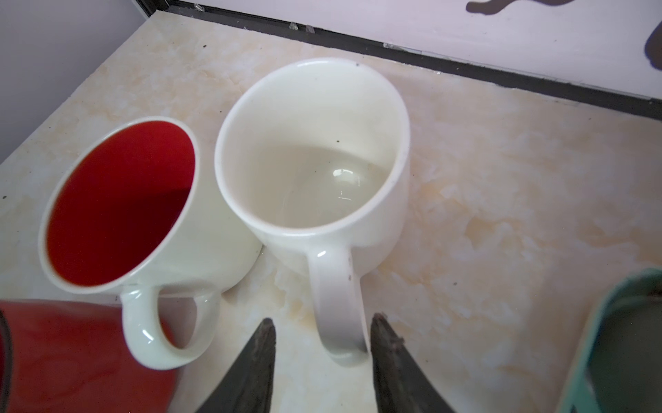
**Estimate the camera's range to the spot at pixel (140, 64). Answer in a sentence.**
The z-distance from the camera to the spot at pixel (140, 64) is 29.3cm.

**Camera distance of the spot at pixel (462, 389)? Answer in a sentence.**
In this image, the depth of the spot at pixel (462, 389) is roughly 11.8cm.

**Please tell me the depth of the spot at pixel (597, 19) as seen from the camera. Answer in a sentence.**
The distance from the camera to the spot at pixel (597, 19) comes out to 16.9cm.

